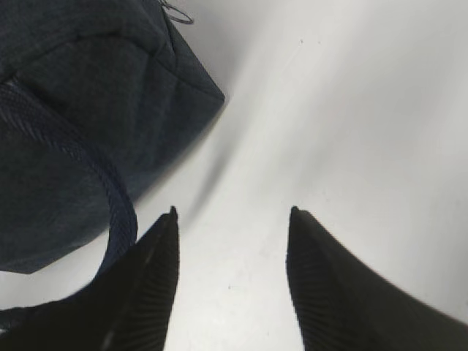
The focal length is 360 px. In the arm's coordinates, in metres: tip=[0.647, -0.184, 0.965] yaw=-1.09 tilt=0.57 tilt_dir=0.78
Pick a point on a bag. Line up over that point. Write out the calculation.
Bag: pixel (74, 110)
Spot straight below the gripper: (268, 217)
Error right in the image: about -0.071 m
Error up in the image: about 0.052 m
Image right, in the arm's axes = (cos(yaw), sin(yaw)) = (cos(-1.09), sin(-1.09)) = (0.462, -0.887)
Image up, in the arm's axes = (-sin(yaw), cos(yaw)) = (0.887, 0.462)
Move = error right * image right + error up * image up = -0.071 * (0.462, -0.887) + 0.052 * (0.887, 0.462) = (0.013, 0.087) m
Target = tip + move = (0.647, -0.184) + (0.013, 0.087) = (0.660, -0.097) m
Length of the move = sqrt(0.013^2 + 0.087^2) = 0.088 m
Already lined up (within 0.02 m)? 0.088 >= 0.02, so no
